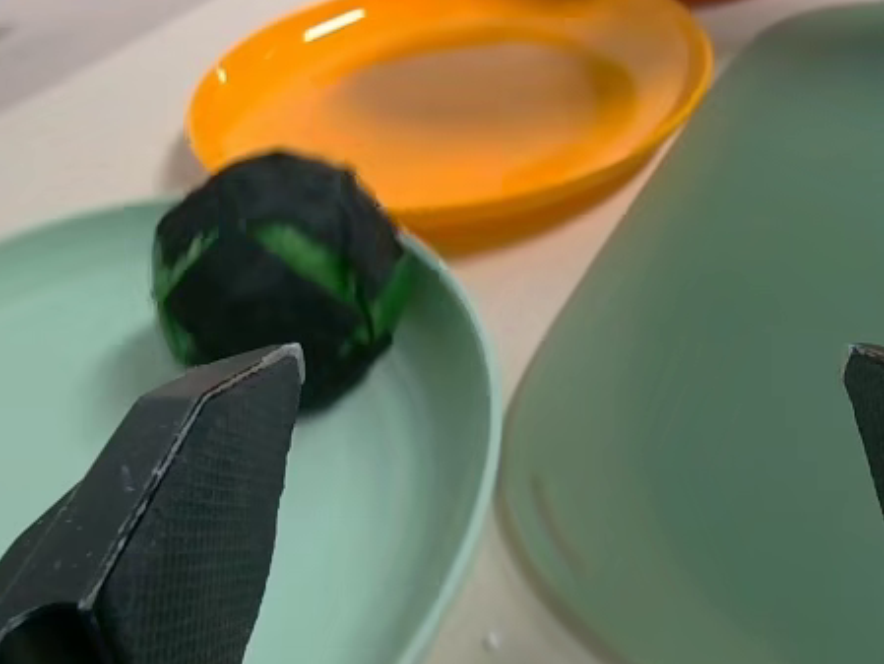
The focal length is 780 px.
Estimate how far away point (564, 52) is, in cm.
32.7
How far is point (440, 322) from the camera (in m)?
0.192
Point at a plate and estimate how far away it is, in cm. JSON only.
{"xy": [483, 109], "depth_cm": 30.0}
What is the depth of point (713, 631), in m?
0.142
